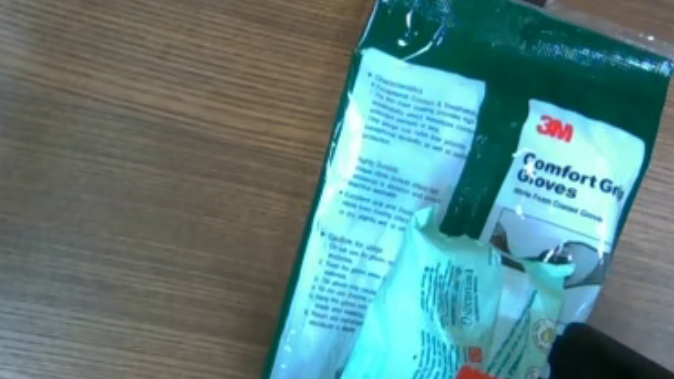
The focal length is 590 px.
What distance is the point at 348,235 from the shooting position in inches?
9.56

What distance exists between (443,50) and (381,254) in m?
0.087

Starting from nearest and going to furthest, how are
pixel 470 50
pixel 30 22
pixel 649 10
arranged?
pixel 30 22, pixel 470 50, pixel 649 10

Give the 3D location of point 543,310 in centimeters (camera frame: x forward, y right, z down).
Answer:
(23.9, 7.6, 4.5)

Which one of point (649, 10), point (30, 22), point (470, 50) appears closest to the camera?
point (30, 22)

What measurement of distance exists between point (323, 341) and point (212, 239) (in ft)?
0.200

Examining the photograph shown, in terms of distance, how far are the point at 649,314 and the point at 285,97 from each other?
0.629 feet

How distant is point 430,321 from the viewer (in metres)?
0.220

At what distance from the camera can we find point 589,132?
263mm

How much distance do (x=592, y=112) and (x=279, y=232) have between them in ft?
0.464

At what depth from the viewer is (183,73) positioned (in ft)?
0.777

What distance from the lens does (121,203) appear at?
0.236m

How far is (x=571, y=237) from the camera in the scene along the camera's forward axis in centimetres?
26.5

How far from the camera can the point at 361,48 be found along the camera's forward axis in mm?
245

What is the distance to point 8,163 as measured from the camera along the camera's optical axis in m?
0.225

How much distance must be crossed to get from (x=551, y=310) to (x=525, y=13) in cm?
12.1

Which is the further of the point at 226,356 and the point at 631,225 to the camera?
the point at 631,225

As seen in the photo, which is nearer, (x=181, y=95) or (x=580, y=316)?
(x=181, y=95)

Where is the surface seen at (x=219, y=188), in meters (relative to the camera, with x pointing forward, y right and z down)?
(0.245, -0.050, 0.000)

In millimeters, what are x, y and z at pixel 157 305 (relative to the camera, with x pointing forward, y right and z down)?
(243, -76, 49)

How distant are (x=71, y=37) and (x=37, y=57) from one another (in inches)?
0.65

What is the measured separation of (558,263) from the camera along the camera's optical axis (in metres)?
0.264

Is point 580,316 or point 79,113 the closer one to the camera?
point 79,113
